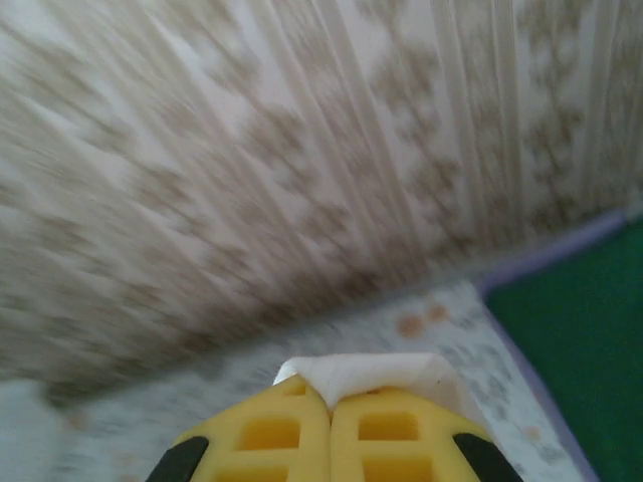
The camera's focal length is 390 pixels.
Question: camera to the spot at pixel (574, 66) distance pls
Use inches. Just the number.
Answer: 15.1

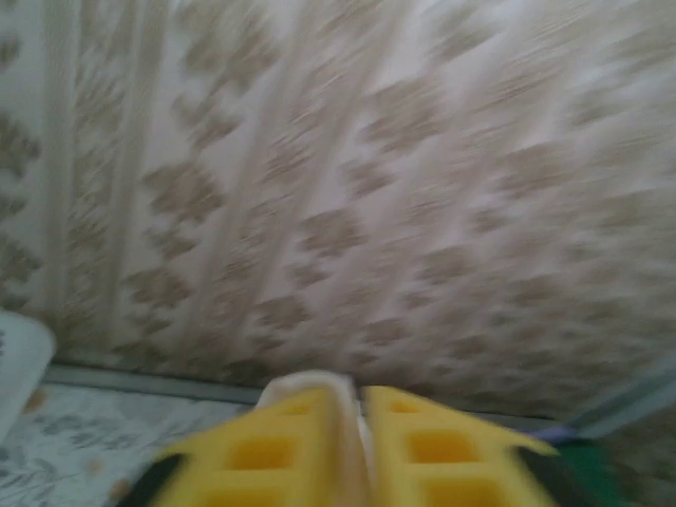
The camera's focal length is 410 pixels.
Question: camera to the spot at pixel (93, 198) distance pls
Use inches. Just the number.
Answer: 13.7

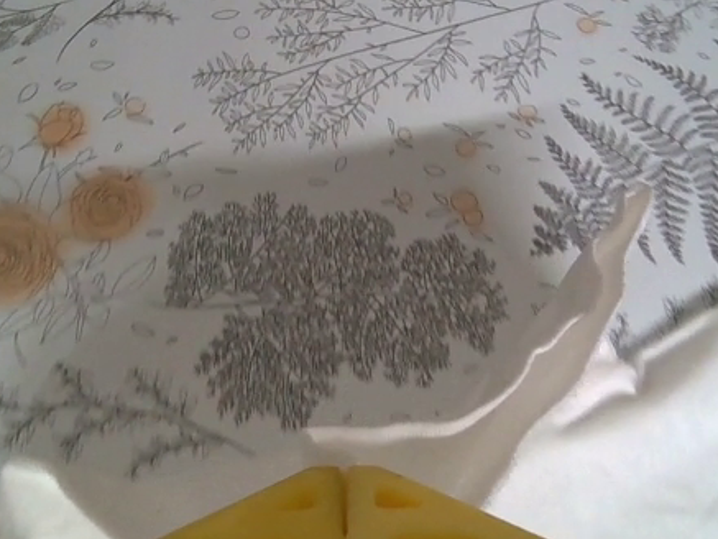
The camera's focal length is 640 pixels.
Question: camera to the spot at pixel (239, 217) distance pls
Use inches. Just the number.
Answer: 9.8

